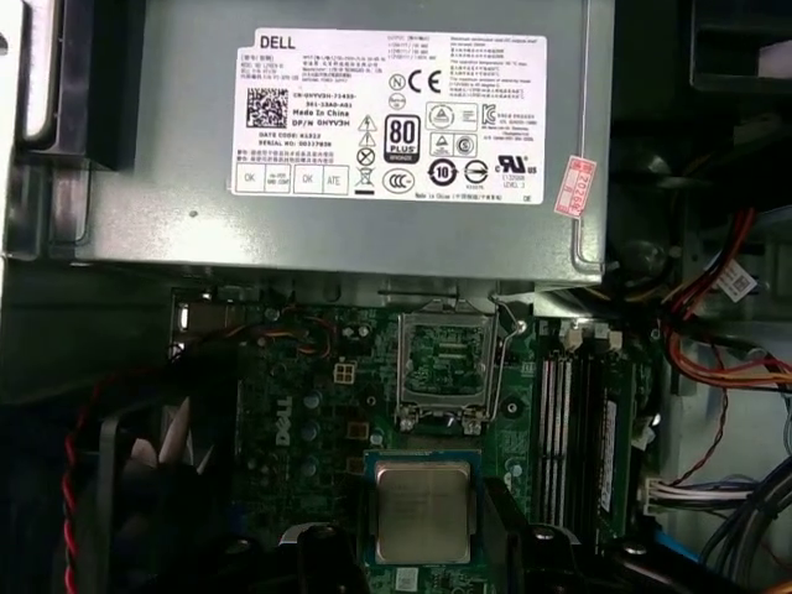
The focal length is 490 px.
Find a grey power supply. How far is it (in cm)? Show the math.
Position in the image: (373, 137)
Edge pixels: (137, 127), (606, 145)
Size in the image = sqrt((606 - 137)^2 + (145 - 127)^2) = 469 px
Real size ≈ 11.7 cm
Distance = focal length * real size / size in the image = 490 * 11.7 / 469 = 12.2 cm
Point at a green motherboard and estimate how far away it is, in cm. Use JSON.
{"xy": [311, 410], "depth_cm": 26.2}
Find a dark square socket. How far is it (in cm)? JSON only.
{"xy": [444, 364], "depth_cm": 26.2}
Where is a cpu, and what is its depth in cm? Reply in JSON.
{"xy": [423, 510], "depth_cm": 15.4}
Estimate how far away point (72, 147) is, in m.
0.110
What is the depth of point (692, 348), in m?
0.254
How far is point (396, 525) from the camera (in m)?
0.154
